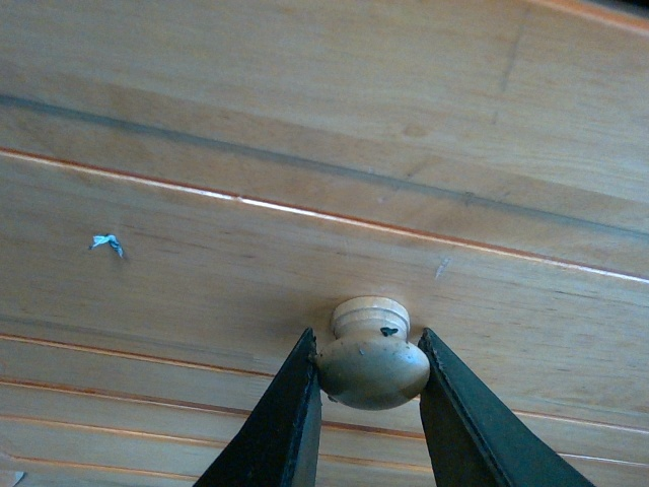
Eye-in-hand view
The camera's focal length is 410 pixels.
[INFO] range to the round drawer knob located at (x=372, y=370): 3.1 in.
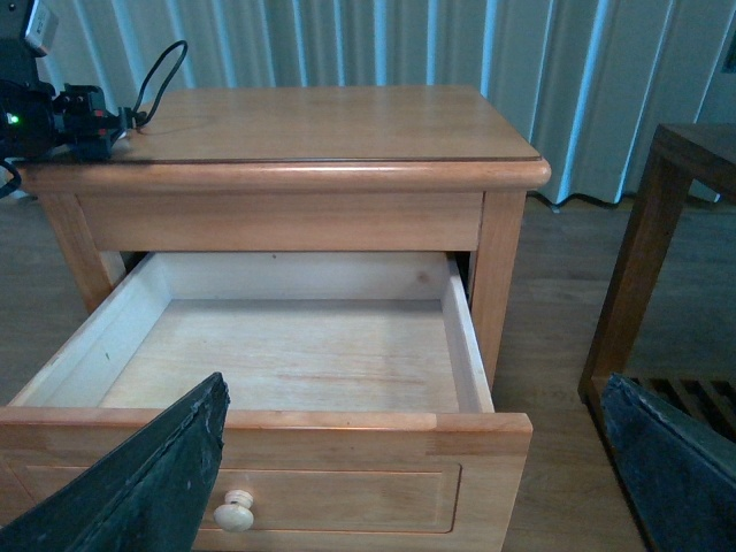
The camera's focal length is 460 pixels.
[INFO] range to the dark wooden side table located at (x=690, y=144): 21.4 in.
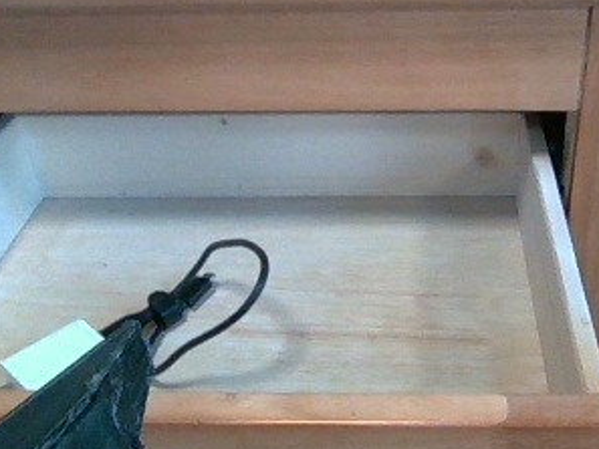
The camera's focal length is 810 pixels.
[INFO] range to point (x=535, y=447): 10.8 in.
